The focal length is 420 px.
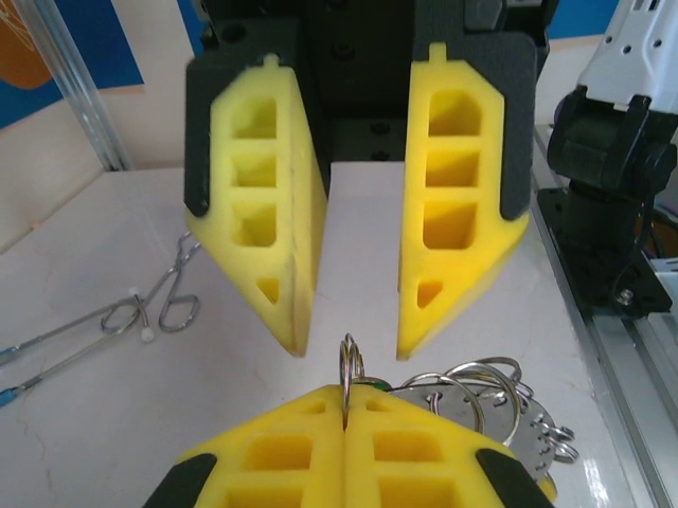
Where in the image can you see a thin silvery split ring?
[348,360]

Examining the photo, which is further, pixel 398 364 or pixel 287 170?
pixel 398 364

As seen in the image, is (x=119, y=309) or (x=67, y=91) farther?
(x=67, y=91)

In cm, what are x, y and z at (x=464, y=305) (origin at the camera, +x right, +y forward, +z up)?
(2.7, 9.1, -1.1)

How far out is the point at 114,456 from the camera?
1.022ft

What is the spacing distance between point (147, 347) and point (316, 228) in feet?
1.127

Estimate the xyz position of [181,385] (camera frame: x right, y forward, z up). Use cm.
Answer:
(-13.5, 35.5, -11.3)

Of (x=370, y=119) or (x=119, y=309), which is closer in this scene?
(x=370, y=119)

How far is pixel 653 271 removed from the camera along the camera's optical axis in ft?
1.208

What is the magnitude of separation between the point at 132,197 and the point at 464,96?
67.9cm

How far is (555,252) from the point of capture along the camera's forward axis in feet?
1.381

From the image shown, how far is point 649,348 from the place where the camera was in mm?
321

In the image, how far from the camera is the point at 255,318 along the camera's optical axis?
16.03 inches

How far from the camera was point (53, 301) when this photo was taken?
0.475 m

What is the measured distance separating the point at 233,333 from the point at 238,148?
0.327 meters

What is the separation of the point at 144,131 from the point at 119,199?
0.625 ft

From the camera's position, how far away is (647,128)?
1.011 feet

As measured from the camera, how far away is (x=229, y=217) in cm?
9.2
